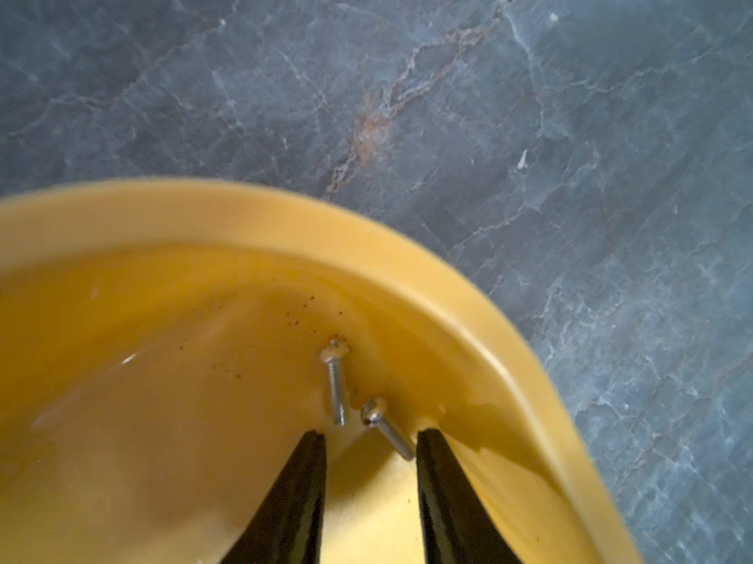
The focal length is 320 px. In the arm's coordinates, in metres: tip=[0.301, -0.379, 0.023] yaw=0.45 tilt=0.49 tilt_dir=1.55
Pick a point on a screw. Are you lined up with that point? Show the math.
Screw: pixel (376, 417)
Spot straight below the gripper: (359, 441)
Gap right in the picture ~ 0.004 m
Gap up in the picture ~ 0.009 m
Picture right, in the arm's axes = (cos(yaw), sin(yaw)) = (cos(0.45), sin(0.45)) = (0.900, 0.435)
Picture up, in the arm's axes = (-sin(yaw), cos(yaw)) = (-0.435, 0.900)
Move = gap right * picture right + gap up * picture up = 0.004 * (0.900, 0.435) + 0.009 * (-0.435, 0.900) = (0.000, 0.010) m
Target = tip + move = (0.301, -0.379) + (0.000, 0.010) = (0.301, -0.369) m
Length of the move = sqrt(0.000**2 + 0.010**2) = 0.010 m
Lined up (within 0.02 m)? 0.010 < 0.02, so yes
